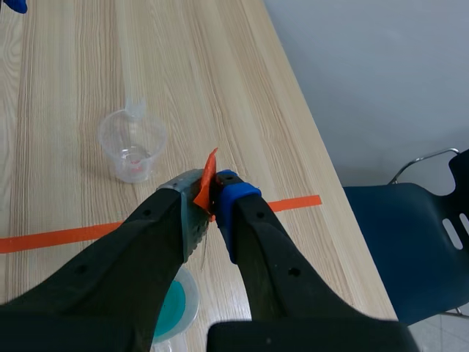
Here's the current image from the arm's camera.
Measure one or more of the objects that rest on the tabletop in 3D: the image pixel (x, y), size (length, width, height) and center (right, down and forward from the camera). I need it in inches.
1. clear plastic measuring cup: [132, 139]; [6.1, 3.6, 3.1]; [-6.5, -2.6, 18.0] in

